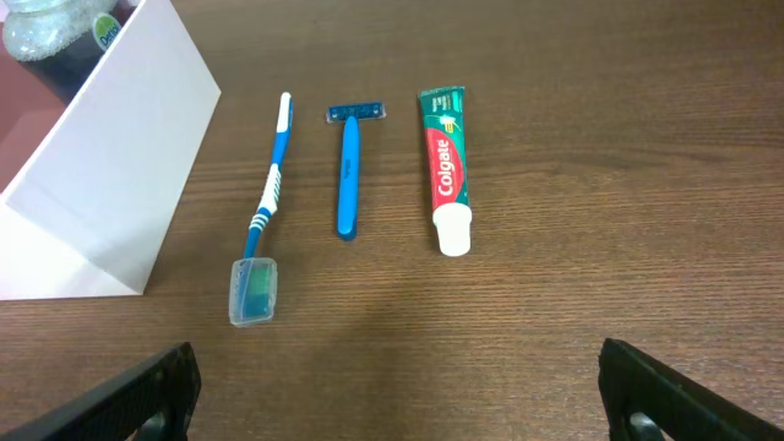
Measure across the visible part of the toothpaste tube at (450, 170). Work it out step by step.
True size ≈ 2.1 cm
Opposite edges: (430, 172), (465, 170)
Size in pixels = √((465 - 430)² + (172 - 170)²) = 35 px
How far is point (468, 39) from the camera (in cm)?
34.4
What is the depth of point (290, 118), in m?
0.300
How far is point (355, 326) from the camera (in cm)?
20.9
